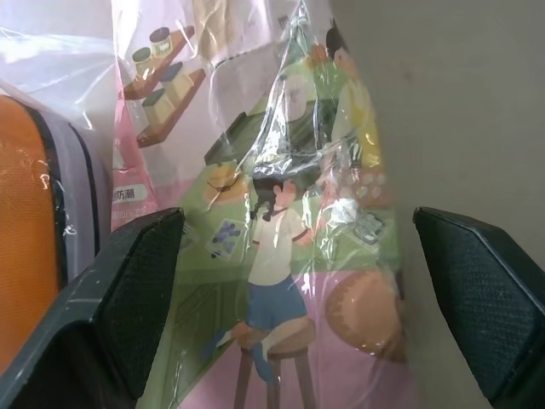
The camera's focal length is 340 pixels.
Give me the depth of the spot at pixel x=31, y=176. 3.9 inches
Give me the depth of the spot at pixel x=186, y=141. 4.3 inches
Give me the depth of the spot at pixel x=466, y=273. 3.0 inches
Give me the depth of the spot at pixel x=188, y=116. 4.3 inches
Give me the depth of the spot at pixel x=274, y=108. 3.9 inches
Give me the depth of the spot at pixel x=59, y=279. 3.8 inches
